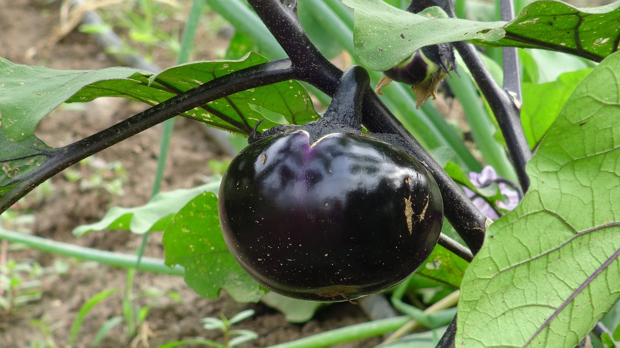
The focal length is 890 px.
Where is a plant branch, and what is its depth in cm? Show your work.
Position in the image: (500, 111)
Edges: (466, 42), (528, 186)
Size in the image = √((528 - 466)² + (186 - 42)²) = 157 px
Actual size ≈ 8.1 cm
Distance from the camera = focal length × actual size / size in the image = 890 × 8.1 / 157 = 45.9 cm
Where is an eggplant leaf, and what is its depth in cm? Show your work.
Position in the image: (206, 253)
Edges: (179, 211), (239, 301)
Size in the image = √((239 - 179)² + (301 - 211)²) = 108 px
Actual size ≈ 6.3 cm
Distance from the camera = focal length × actual size / size in the image = 890 × 6.3 / 108 = 51.9 cm
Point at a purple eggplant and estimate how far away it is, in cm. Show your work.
Position in the image: (328, 210)
Edges: (218, 204), (441, 213)
Size in the image = √((441 - 218)² + (213 - 204)²) = 223 px
Actual size ≈ 8.5 cm
Distance from the camera = focal length × actual size / size in the image = 890 × 8.5 / 223 = 33.9 cm
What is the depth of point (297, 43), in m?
0.365
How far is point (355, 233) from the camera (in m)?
0.334
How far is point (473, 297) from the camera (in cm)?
34.5
